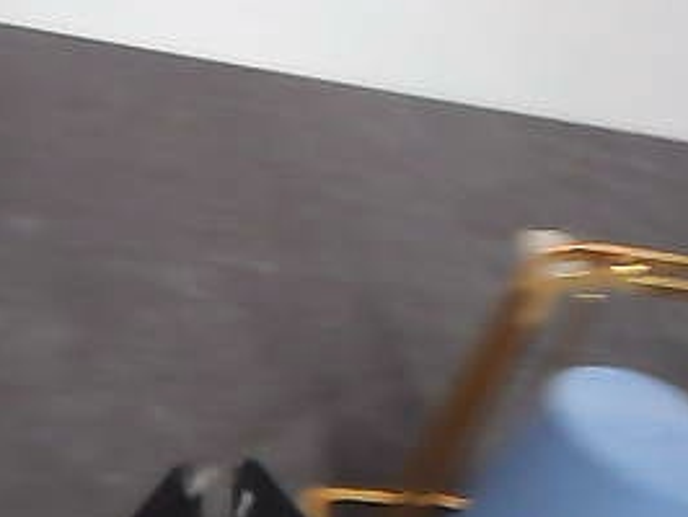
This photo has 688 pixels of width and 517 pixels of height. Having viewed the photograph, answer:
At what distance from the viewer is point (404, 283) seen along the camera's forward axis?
535 millimetres

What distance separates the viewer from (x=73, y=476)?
0.38m

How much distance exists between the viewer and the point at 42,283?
1.479 feet

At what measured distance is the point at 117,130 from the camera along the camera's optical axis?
596 millimetres

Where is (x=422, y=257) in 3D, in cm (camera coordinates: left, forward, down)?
(-3.7, 56.6, -0.1)

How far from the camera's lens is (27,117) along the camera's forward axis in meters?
0.58

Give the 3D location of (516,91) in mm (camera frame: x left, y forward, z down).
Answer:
(-111, 780, -109)

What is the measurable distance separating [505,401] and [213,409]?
123 millimetres

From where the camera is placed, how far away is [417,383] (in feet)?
1.55

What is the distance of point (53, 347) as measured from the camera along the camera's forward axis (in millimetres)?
421

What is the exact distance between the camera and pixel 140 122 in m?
0.61

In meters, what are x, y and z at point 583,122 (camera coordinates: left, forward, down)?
(-0.157, 0.800, -0.091)

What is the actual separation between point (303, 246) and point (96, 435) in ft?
0.56

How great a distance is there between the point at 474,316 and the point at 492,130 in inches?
9.59

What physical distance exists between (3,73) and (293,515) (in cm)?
55.3

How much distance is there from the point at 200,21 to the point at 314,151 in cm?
12.6

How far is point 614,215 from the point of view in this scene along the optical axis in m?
0.69
